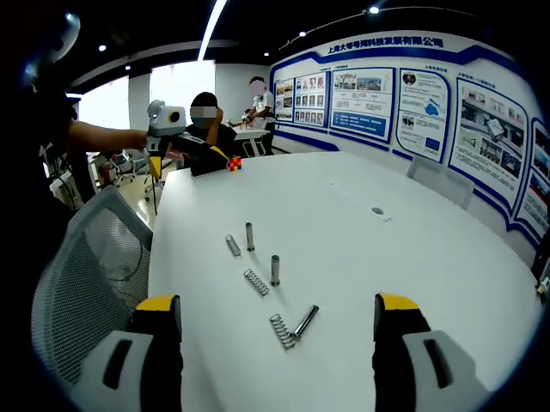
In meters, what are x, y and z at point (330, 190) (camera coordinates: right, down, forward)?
(0.178, -0.076, 0.600)

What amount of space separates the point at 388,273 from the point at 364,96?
257.7cm

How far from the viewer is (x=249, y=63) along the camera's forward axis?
3590 millimetres

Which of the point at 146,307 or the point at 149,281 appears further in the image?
the point at 149,281

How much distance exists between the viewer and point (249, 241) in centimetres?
33.1

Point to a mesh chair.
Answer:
[86,283]

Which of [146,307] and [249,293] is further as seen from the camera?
[249,293]

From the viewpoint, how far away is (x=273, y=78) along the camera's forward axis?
3.827 metres

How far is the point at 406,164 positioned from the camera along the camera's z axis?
1.737 metres

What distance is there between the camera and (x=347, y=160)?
3.322 feet

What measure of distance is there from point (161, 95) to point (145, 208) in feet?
10.387

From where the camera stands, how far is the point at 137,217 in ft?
1.125

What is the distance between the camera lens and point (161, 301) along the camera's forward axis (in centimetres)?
8.5

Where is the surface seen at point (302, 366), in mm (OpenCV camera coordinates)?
(30, 186, 157)

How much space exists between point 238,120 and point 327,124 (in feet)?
8.373

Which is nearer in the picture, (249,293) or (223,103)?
(249,293)

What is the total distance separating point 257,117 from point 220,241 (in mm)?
2654

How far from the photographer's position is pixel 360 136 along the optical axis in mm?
2268
